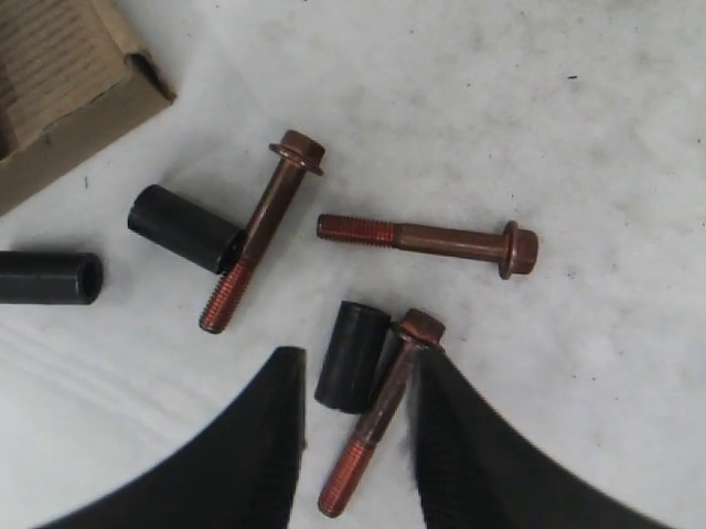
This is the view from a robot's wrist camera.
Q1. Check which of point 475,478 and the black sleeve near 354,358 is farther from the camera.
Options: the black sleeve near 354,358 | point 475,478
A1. the black sleeve near 354,358

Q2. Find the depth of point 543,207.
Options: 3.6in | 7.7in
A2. 7.7in

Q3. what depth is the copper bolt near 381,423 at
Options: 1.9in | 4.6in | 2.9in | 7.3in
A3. 7.3in

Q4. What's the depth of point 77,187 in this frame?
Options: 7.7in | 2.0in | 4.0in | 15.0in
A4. 7.7in

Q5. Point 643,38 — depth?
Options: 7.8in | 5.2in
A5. 7.8in

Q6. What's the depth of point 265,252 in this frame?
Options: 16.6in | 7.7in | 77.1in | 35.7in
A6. 7.7in

